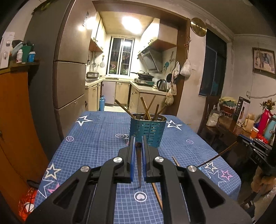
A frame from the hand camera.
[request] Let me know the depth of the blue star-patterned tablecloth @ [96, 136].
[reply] The camera is 493 millimetres from the blue star-patterned tablecloth @ [96, 136].
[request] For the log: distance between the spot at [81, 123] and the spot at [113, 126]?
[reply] Best guess: 206 millimetres.
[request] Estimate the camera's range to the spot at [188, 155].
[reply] Somewhere near 428 millimetres.
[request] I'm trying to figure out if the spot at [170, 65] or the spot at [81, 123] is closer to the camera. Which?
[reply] That's the spot at [81, 123].
